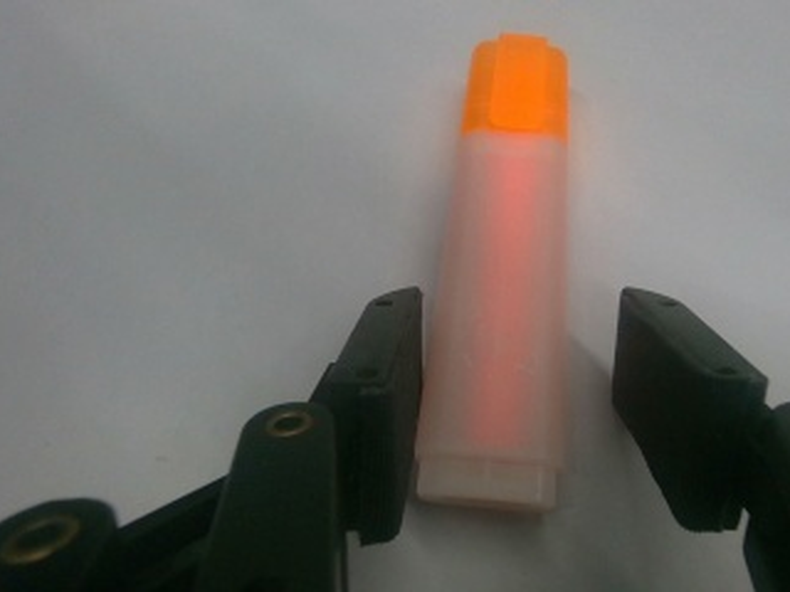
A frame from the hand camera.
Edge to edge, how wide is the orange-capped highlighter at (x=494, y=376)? 25 millimetres.
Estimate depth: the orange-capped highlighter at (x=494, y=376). 98 millimetres.
